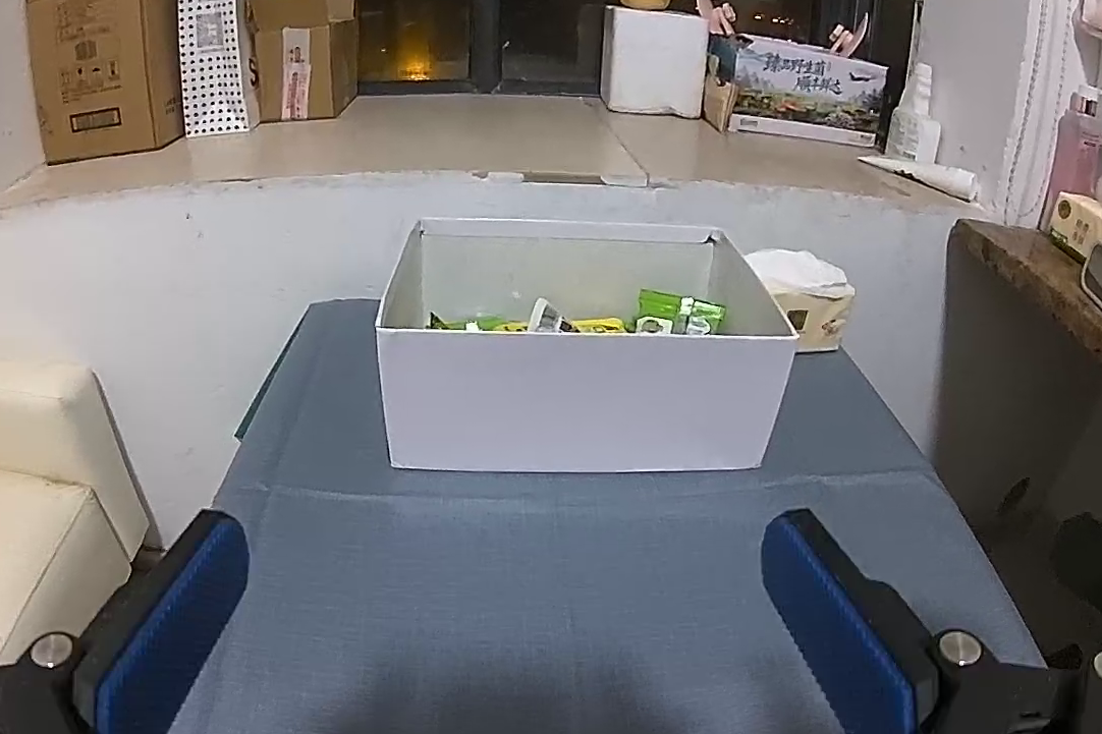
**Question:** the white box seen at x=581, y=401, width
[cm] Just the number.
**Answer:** 28.1

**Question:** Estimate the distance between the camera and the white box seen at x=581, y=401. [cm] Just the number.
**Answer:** 41.8

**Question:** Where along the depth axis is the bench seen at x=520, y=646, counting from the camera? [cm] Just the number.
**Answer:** 32.8

